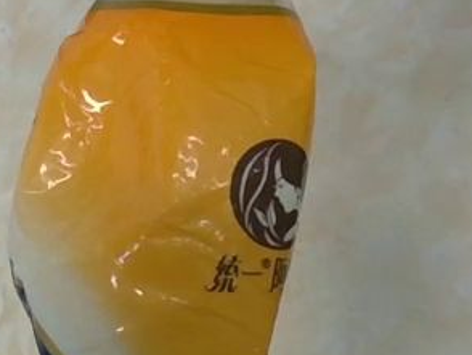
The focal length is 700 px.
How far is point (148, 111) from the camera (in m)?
0.083
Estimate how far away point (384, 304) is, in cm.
26.4
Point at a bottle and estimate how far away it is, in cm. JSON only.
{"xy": [161, 179], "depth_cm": 8.2}
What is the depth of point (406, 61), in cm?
28.2
